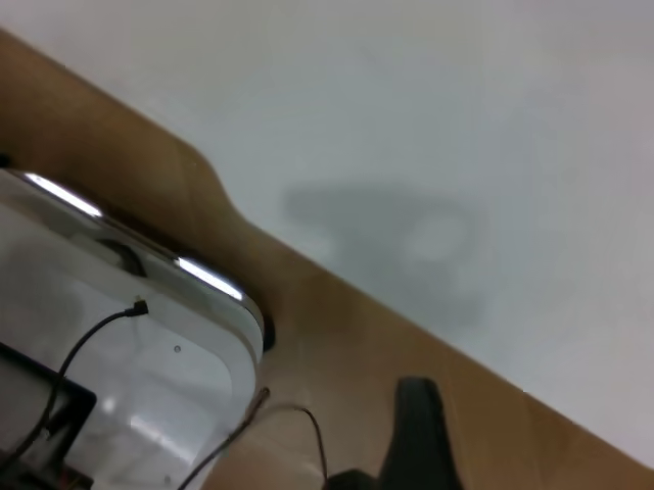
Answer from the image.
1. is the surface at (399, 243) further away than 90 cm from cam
no
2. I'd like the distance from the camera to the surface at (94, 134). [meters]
I'd estimate 0.448 m.
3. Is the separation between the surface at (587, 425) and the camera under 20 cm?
no
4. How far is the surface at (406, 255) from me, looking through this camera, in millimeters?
It's about 470 mm away.
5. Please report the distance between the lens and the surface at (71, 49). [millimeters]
442 mm or so.
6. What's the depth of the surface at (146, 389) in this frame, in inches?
Approximately 17.7 in.
